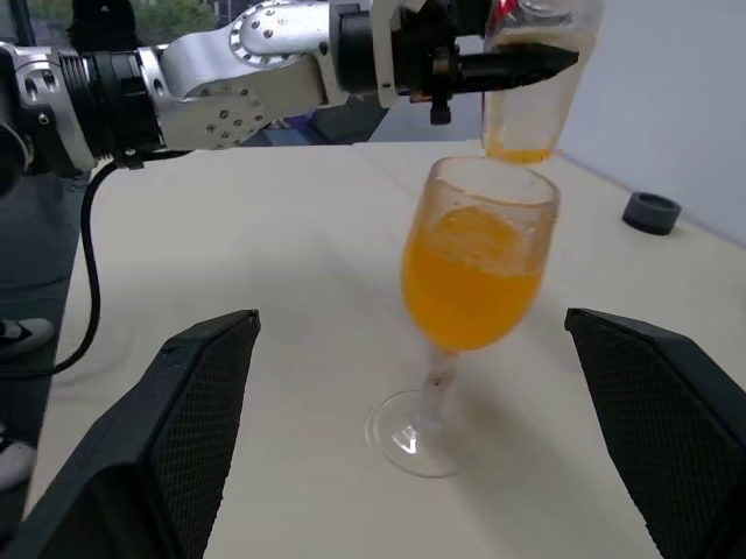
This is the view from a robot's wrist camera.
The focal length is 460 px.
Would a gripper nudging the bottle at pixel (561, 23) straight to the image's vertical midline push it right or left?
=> left
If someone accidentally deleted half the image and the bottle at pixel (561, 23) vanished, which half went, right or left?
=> right
